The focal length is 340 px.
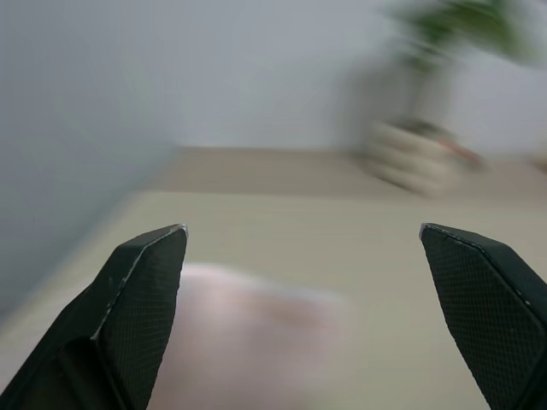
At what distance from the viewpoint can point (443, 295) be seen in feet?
0.30

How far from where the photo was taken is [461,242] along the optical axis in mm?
81

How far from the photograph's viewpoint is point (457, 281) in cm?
8.3

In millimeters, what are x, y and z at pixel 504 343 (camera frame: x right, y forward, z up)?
(46, 65, -27)

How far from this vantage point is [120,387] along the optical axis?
0.201 ft

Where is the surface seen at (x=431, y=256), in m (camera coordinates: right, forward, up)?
(0.047, 0.098, -0.015)

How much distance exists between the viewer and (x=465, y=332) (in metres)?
0.08

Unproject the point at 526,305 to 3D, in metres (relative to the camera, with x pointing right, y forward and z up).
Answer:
(0.046, 0.060, -0.018)

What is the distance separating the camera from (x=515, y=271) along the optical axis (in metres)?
0.07

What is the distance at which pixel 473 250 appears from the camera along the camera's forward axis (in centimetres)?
7.6

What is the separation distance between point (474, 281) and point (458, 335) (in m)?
0.02

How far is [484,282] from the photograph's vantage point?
7.2 centimetres

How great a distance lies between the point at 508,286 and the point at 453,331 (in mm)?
26

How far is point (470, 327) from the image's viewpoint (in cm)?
7.7
